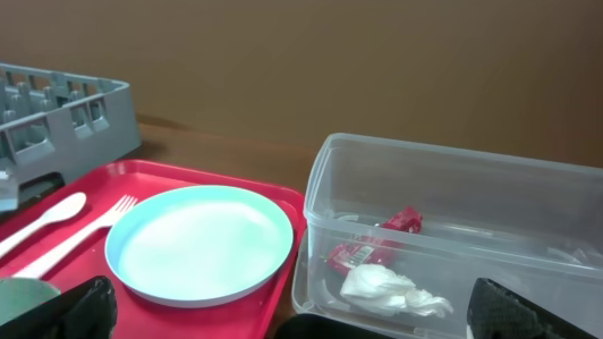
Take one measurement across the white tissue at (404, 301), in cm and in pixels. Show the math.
Real size ≈ 7.6 cm
Edges: (347, 275), (437, 316)
Size in pixels = sqrt((437 - 347)^2 + (316 - 275)^2) = 99 px
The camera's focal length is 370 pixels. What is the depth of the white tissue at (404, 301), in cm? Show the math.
Distance = focal length * real size / size in pixels = 370 * 7.6 / 99 = 28.4 cm
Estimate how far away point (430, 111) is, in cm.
57.1
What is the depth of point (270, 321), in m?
0.297
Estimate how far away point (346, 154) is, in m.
0.422
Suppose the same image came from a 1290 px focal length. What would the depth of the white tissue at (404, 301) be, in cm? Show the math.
Distance = focal length * real size / size in pixels = 1290 * 7.6 / 99 = 99.0 cm
